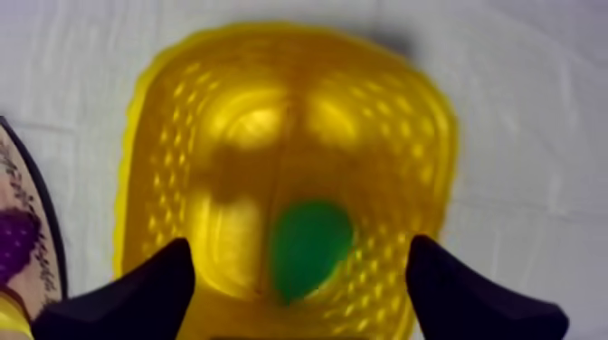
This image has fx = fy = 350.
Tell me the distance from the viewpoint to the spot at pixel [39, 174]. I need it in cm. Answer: 24 centimeters
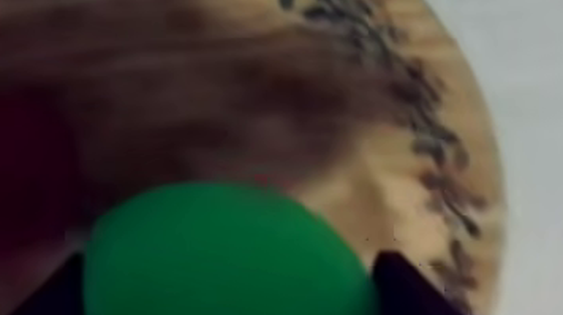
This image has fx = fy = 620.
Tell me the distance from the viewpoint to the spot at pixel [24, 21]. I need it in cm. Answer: 16 centimeters
